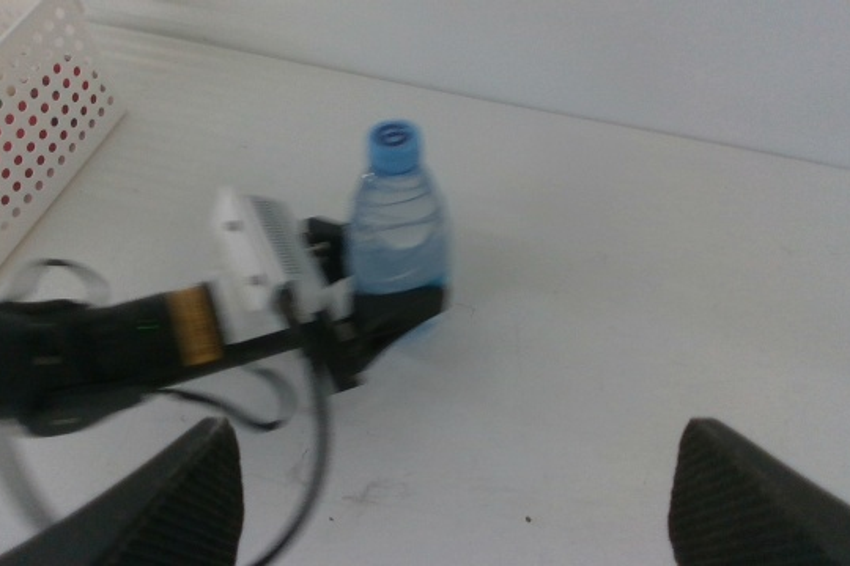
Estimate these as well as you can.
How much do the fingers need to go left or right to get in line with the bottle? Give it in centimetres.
Maybe 1.9 cm to the left.
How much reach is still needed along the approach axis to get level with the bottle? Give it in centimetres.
It's 27.7 cm.
